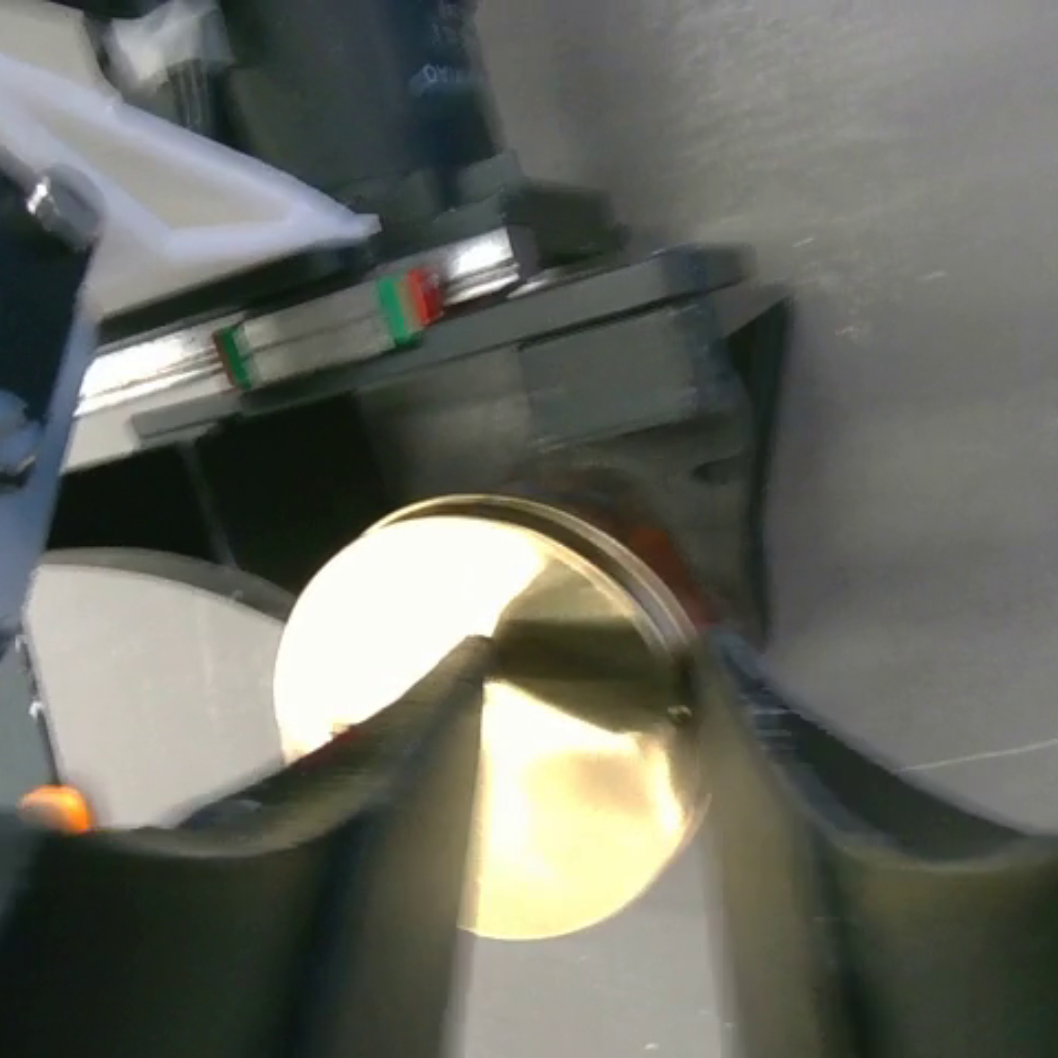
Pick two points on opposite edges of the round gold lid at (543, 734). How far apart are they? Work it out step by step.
Real size ≈ 8.1 cm
Endpoints: (347, 546), (671, 858)
Apparent size = sqrt((671 - 347)^2 + (858 - 546)^2) = 450 px
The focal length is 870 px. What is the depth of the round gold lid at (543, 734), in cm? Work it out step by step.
Depth = focal length * real size / apparent size = 870 * 8.1 / 450 = 15.7 cm
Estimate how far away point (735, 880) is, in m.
0.099
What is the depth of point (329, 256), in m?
0.101
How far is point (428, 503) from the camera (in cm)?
16.0
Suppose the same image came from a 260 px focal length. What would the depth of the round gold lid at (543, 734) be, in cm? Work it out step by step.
Depth = focal length * real size / apparent size = 260 * 8.1 / 450 = 4.7 cm
